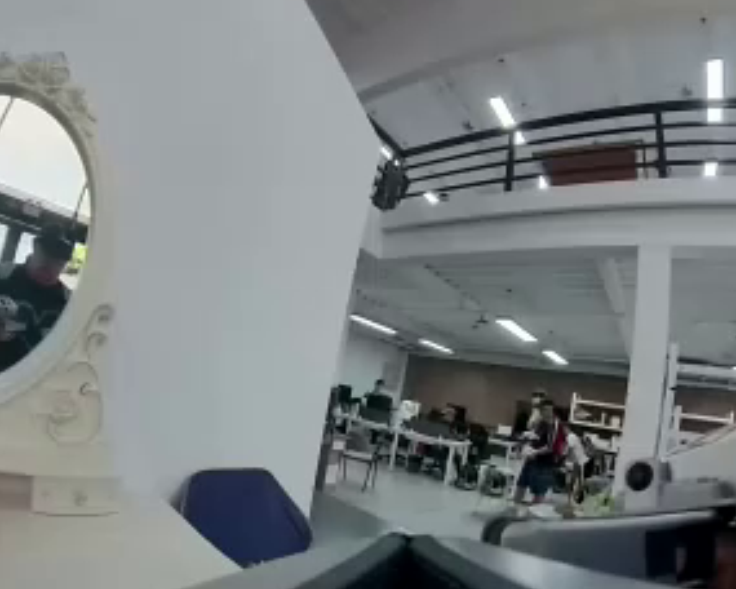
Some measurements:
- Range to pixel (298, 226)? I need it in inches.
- 48.3 inches
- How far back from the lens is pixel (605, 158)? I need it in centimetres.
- 293.5 centimetres
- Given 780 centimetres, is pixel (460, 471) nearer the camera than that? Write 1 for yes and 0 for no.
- 1
